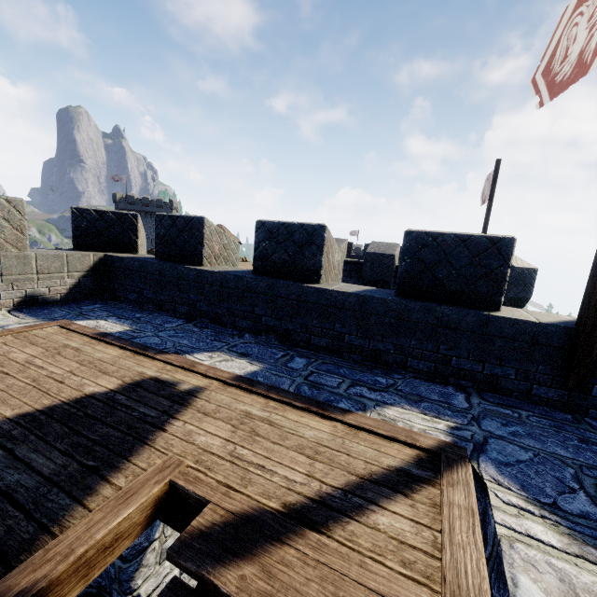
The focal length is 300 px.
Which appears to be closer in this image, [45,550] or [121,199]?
[45,550]

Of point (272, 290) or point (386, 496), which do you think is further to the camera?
point (272, 290)

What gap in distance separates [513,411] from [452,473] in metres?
1.69

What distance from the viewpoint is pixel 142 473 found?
83.1 inches

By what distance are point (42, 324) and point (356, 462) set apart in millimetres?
5206

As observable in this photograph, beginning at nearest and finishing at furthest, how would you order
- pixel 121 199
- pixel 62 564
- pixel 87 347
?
pixel 62 564, pixel 87 347, pixel 121 199

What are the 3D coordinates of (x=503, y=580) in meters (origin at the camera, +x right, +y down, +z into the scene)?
(1.15, 1.59, 1.68)

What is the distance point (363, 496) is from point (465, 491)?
76 cm

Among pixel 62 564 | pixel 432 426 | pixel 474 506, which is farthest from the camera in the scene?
pixel 432 426

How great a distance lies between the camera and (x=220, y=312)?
5.58 m

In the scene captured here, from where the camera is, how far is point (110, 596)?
579cm

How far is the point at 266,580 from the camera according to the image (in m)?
1.46

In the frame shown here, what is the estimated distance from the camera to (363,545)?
1748 millimetres

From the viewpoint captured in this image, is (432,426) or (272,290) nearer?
(432,426)

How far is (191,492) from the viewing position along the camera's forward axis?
1909 mm

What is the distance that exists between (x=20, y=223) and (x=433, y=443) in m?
7.53

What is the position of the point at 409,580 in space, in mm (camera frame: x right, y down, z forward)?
(586, 1496, 1583)

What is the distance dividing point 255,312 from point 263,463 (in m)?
3.16

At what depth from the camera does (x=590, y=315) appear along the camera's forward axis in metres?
3.27

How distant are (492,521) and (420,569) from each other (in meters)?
0.75

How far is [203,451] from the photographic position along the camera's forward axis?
93.8 inches

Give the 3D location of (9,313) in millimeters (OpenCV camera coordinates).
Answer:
(-5048, 269, 5219)

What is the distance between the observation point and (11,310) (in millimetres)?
5430
